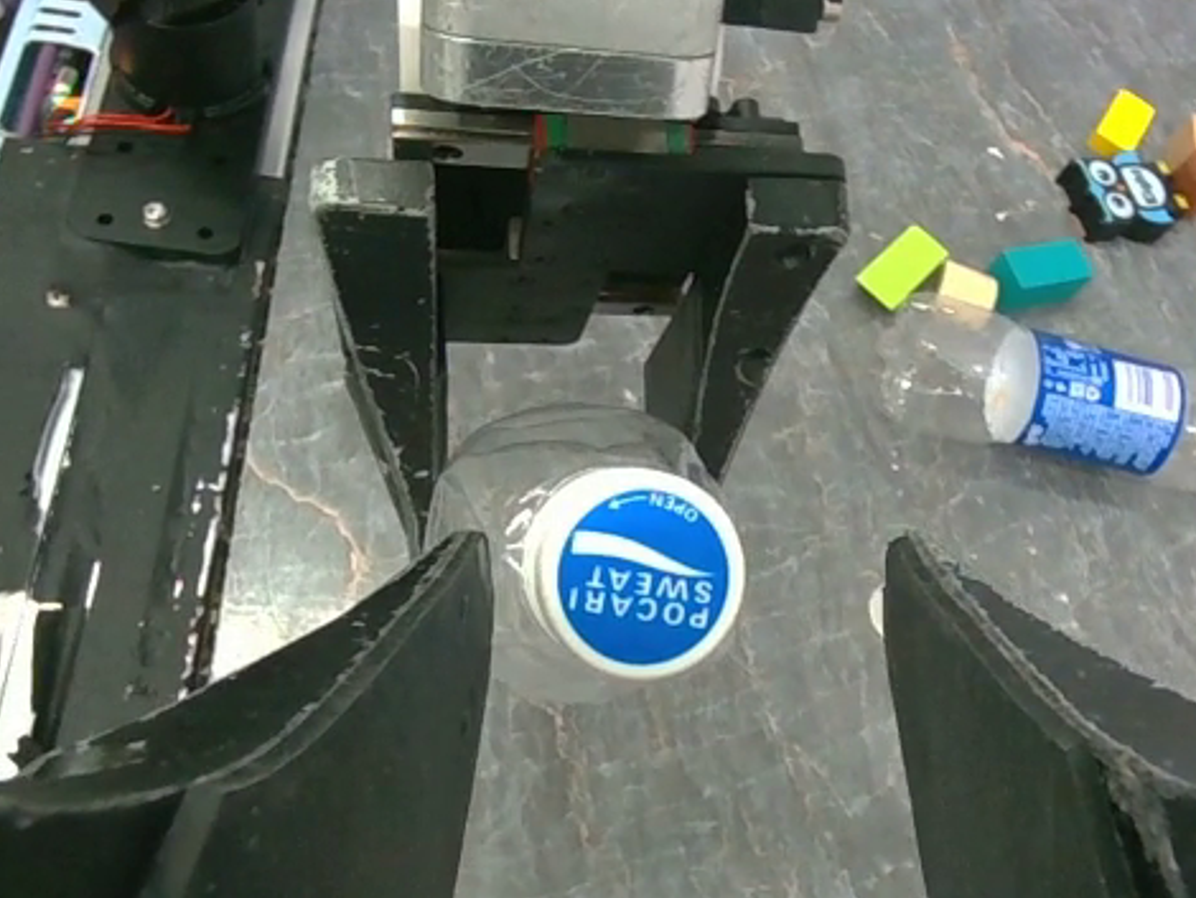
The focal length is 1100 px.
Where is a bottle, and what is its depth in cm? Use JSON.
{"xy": [1001, 382], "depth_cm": 51.8}
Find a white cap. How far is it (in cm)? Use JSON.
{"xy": [634, 548], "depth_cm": 15.0}
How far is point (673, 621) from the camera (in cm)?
15.1
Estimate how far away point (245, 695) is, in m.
0.09
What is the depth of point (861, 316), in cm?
56.4
